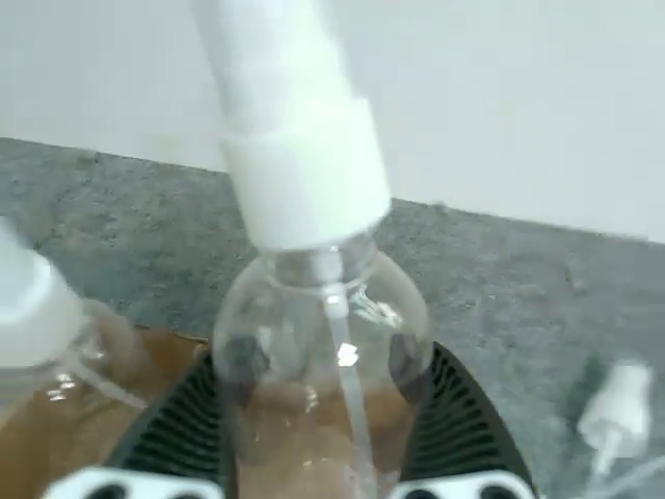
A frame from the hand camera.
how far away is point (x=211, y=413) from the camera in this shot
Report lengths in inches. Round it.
Close to 4 in.
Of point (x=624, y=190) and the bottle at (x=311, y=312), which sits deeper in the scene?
Looks like point (x=624, y=190).
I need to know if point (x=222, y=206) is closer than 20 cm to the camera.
No.
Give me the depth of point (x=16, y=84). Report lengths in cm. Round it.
Point (x=16, y=84) sits about 30 cm away.
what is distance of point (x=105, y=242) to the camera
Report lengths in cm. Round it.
About 27 cm from the camera.
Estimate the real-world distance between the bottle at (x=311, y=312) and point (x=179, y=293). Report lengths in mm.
It comes to 184 mm.
